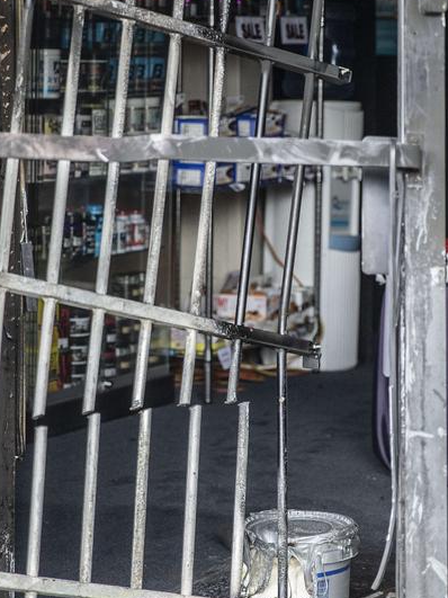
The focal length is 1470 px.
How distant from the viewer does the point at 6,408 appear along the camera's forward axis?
3.79m

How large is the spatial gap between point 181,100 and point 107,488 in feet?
7.59

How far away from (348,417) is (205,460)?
998mm

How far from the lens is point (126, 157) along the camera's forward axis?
2.68 m

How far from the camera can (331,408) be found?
6811mm

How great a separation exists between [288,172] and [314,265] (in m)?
0.52

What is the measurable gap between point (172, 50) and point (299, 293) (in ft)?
14.4

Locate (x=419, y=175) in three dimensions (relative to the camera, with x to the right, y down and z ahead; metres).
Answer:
(0.35, -0.22, 2.66)

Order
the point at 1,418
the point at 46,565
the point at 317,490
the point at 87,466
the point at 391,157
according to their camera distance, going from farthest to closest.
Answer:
1. the point at 317,490
2. the point at 46,565
3. the point at 1,418
4. the point at 87,466
5. the point at 391,157

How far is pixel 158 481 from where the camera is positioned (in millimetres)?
5593

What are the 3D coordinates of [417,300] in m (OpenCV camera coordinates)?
(0.35, 0.00, 2.66)

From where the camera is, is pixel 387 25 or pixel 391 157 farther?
pixel 387 25

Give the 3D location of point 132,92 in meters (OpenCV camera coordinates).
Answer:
(-0.41, -0.91, 6.49)

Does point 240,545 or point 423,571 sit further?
point 240,545

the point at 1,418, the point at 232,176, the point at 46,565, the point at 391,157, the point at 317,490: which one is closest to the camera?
the point at 391,157

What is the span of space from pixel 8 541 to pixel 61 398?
261cm

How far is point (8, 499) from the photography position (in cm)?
382

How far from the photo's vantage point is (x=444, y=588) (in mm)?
2687

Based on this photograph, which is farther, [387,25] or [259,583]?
[387,25]

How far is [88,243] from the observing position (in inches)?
255

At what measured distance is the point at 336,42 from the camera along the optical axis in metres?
7.45

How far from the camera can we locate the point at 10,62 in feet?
12.4

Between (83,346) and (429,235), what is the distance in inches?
157
